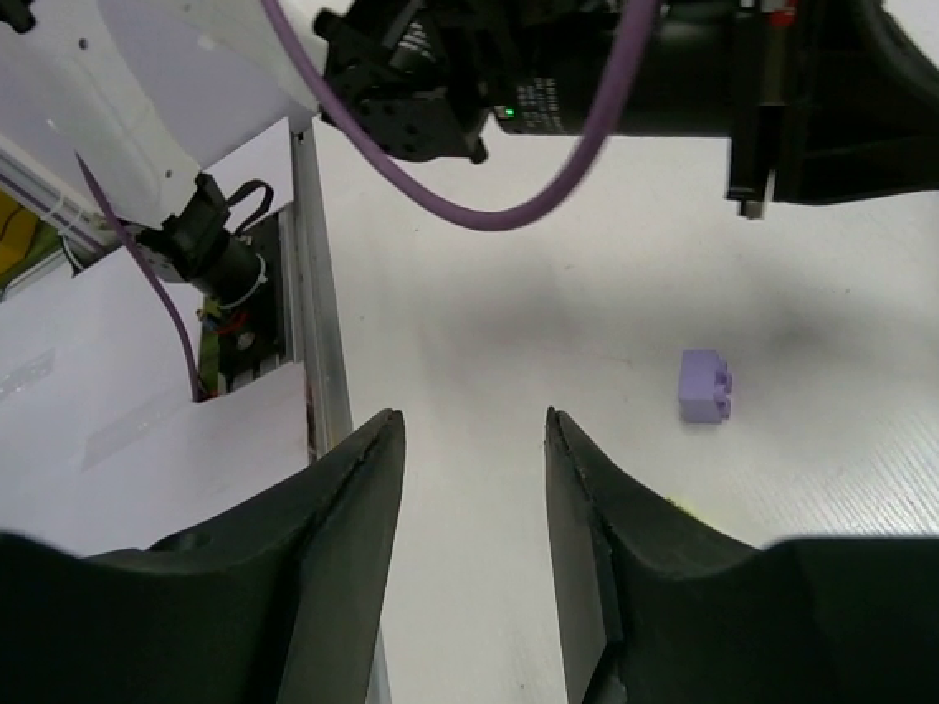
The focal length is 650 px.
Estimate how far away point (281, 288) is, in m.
0.64
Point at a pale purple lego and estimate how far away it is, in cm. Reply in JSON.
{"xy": [705, 389], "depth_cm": 35.4}
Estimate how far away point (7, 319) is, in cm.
90.7
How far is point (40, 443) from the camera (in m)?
0.69
